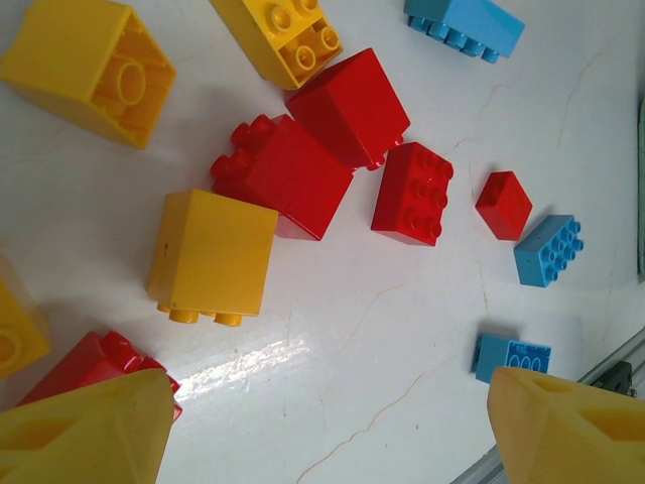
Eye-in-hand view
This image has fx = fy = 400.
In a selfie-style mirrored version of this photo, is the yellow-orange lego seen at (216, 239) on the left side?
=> no
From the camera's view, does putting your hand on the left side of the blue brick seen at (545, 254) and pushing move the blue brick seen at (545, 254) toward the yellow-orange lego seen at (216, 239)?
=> no
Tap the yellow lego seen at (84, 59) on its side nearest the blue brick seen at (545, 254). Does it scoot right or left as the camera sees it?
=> left
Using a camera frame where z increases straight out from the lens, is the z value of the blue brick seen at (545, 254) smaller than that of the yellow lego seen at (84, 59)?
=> no
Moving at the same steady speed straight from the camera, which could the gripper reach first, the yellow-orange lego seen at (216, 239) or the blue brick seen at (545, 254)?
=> the yellow-orange lego
